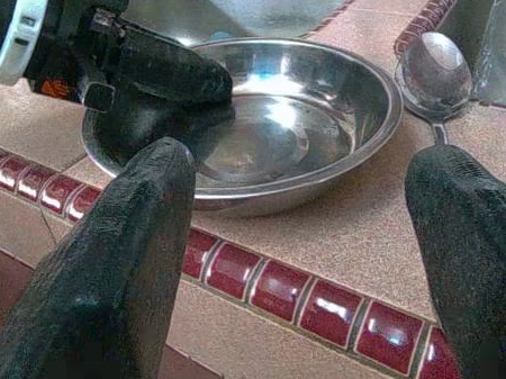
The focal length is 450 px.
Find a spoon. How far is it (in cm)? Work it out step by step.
Position in the image: (433, 74)
Endpoints: (408, 109), (466, 61)
Size in pixels = sqrt((466 - 408)^2 + (109 - 61)^2) = 75 px
Physical size: about 4.1 cm
Depth = focal length * physical size / size in pixels = 450 * 4.1 / 75 = 24.6 cm
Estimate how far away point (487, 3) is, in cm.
47.4
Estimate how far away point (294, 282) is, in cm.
16.0
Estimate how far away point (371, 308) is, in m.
0.148
